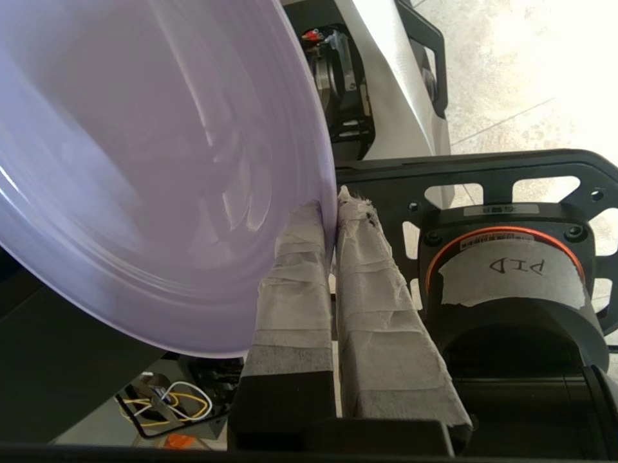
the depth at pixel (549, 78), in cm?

84.9 cm.

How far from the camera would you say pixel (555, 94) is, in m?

0.866 m.

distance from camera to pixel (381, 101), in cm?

74.2 cm.

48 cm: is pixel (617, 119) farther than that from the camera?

Yes.

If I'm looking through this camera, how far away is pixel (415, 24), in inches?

26.8 in.

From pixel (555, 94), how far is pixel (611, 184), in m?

0.764 m.

